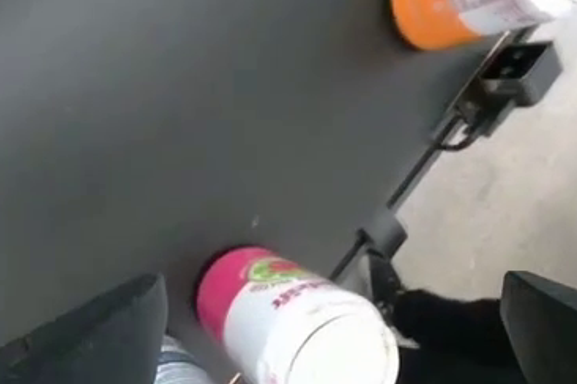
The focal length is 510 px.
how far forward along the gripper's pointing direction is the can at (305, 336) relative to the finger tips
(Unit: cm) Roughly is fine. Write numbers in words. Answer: Nine centimetres
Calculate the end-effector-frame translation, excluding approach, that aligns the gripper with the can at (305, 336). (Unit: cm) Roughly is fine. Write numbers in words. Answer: Left: zero centimetres, down: seven centimetres
